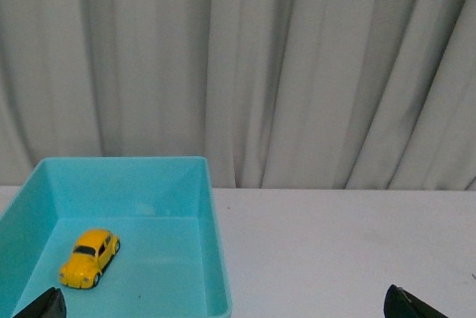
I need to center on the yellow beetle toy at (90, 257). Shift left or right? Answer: left
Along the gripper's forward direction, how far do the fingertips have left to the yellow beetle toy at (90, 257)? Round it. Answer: 29 cm
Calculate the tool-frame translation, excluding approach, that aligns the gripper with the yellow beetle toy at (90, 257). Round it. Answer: left by 12 cm, then down by 21 cm
